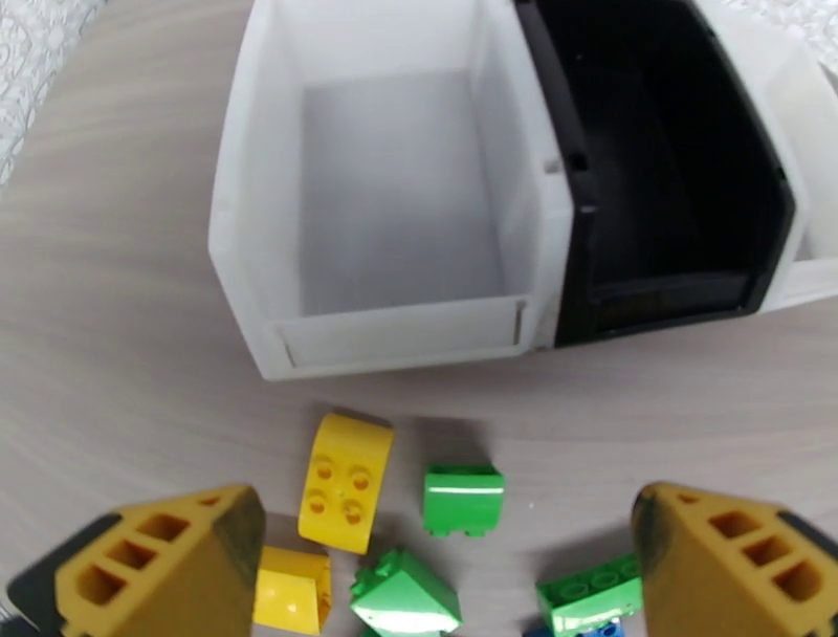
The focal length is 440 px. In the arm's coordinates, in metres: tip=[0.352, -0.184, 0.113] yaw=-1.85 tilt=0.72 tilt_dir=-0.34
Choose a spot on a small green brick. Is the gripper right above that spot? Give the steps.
Small green brick: pixel (463, 500)
Where the gripper would land: (432, 473)
Gap right in the picture ≈ 0.013 m
Gap up in the picture ≈ -0.011 m
Picture right, in the arm's axes = (cos(yaw), sin(yaw)) = (cos(-1.85), sin(-1.85)) = (-0.276, -0.961)
Picture up, in the arm's axes = (-sin(yaw), cos(yaw)) = (0.961, -0.276)
Move = gap right × picture right + gap up × picture up = 0.013 × (-0.276, -0.961) + (-0.011) × (0.961, -0.276) = (-0.014, -0.009) m
Goal = tip + move = (0.352, -0.184) + (-0.014, -0.009) = (0.338, -0.193) m
Distance to move = √((-0.014)² + (-0.009)²) = 0.017 m
Lined up (within 0.02 m)? 0.017 < 0.02, so yes
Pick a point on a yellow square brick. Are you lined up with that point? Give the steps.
Yellow square brick: pixel (346, 495)
Where the gripper would land: (432, 473)
Gap right in the picture ≈ -0.036 m
Gap up in the picture ≈ -0.011 m
Picture right, in the arm's axes = (cos(yaw), sin(yaw)) = (cos(-1.85), sin(-1.85)) = (-0.276, -0.961)
Picture up, in the arm's axes = (-sin(yaw), cos(yaw)) = (0.961, -0.276)
Move = gap right × picture right + gap up × picture up = -0.036 × (-0.276, -0.961) + (-0.011) × (0.961, -0.276) = (-0.001, 0.038) m
Goal = tip + move = (0.352, -0.184) + (-0.001, 0.038) = (0.351, -0.146) m
Distance to move = √((-0.001)² + 0.038²) = 0.038 m
Lined up (within 0.02 m)? 0.038 ≥ 0.02, so no
